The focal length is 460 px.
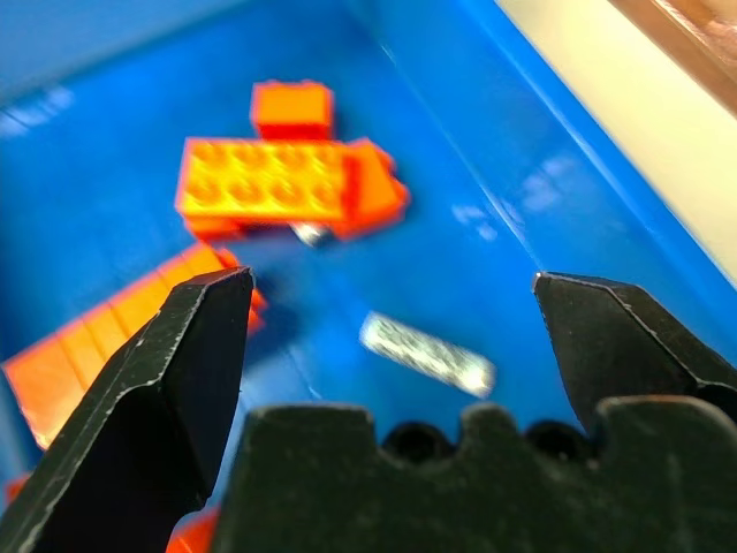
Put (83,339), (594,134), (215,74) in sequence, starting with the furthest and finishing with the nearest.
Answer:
(215,74) → (594,134) → (83,339)

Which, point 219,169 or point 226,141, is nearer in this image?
point 219,169

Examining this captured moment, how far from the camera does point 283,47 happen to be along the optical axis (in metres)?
0.222

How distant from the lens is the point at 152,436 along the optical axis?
60 mm

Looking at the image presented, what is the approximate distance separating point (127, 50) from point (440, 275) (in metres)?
0.183

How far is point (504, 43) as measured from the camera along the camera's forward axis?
18.4 centimetres

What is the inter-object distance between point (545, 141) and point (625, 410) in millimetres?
155

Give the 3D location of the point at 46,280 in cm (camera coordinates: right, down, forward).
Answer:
(-12.8, 0.2, 18.2)

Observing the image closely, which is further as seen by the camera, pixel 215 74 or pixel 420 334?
pixel 215 74

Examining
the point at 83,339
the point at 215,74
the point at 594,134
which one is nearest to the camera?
the point at 83,339

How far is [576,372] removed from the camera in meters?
0.087

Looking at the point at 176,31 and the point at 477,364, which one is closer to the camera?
the point at 477,364

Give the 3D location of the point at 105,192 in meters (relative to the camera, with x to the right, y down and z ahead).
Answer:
(-0.112, -0.036, 0.196)

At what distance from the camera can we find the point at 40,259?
0.185 metres

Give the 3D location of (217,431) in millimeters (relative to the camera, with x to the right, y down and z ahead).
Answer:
(-23, 25, 72)

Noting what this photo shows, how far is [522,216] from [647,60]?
0.106 m

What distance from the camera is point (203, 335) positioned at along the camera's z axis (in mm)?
70

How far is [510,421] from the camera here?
53mm

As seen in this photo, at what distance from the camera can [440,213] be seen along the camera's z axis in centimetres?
18.9

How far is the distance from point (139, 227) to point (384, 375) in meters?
0.119

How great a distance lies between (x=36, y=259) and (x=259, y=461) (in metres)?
0.188

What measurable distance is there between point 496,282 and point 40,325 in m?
0.178

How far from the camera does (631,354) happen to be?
70 mm
